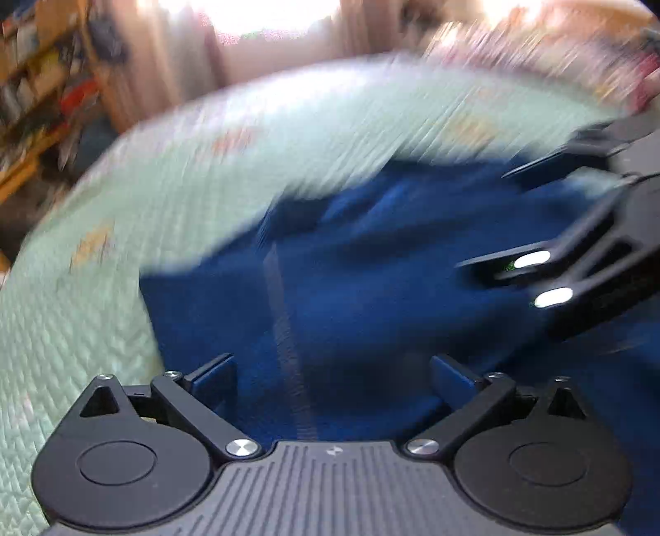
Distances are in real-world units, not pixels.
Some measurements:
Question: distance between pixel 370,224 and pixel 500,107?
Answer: 588 mm

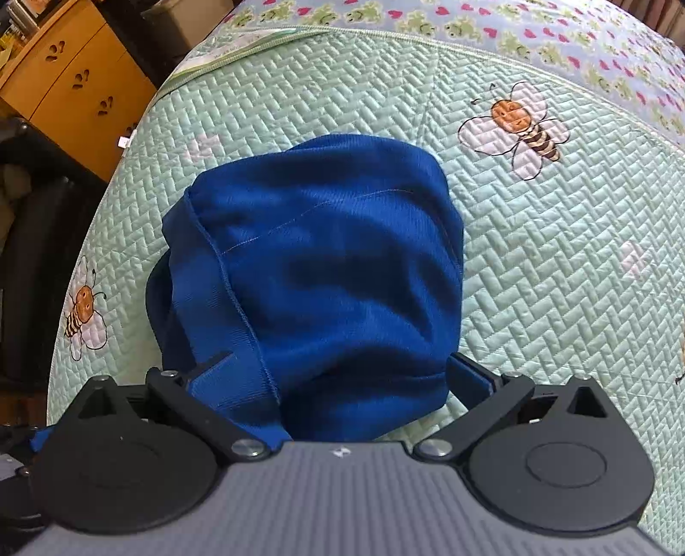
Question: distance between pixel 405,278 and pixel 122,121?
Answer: 1110 mm

